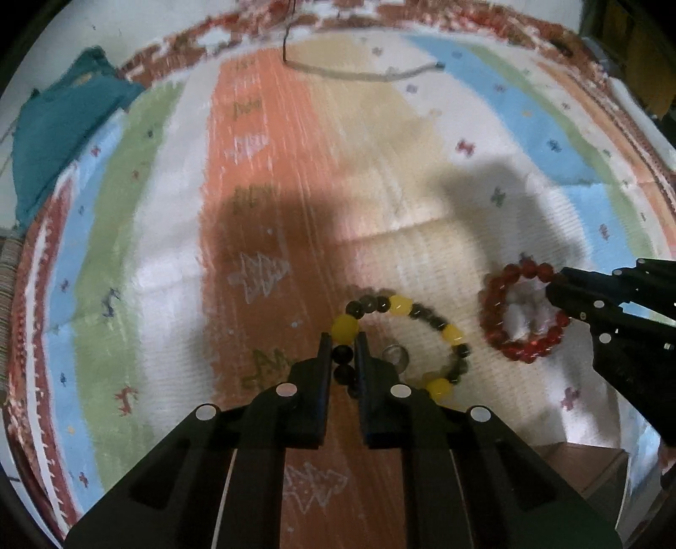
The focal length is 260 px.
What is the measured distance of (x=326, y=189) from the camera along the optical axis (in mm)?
184

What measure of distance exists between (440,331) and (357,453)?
0.088m

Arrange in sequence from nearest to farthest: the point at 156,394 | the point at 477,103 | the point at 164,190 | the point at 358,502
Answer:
the point at 358,502 → the point at 156,394 → the point at 164,190 → the point at 477,103

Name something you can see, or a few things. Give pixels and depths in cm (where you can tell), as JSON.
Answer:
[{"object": "yellow bracelet", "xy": [406, 334]}, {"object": "thin grey cord", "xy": [359, 75]}, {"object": "striped woven cloth", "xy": [380, 169], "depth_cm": 18.9}, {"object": "crumpled teal fabric", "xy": [55, 127]}, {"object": "striped rug", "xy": [169, 254], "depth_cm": 16.7}]

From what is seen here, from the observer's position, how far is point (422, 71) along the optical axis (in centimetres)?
24.7

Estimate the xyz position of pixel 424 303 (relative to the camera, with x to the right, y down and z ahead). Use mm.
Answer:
(51, 16, 155)

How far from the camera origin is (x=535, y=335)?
135mm

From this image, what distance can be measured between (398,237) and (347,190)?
5.3cm

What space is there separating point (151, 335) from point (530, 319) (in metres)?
0.267

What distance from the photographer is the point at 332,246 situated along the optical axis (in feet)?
0.555

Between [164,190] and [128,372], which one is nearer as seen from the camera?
[128,372]

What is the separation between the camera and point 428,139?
19.9 centimetres

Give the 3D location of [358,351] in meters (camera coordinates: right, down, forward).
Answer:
(0.007, 0.031, 0.106)

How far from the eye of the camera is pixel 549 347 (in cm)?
12.4

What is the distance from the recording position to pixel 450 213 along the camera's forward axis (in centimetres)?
17.4

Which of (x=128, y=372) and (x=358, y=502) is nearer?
(x=358, y=502)

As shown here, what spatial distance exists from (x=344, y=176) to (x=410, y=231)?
66 millimetres

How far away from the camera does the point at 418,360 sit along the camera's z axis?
0.470 feet
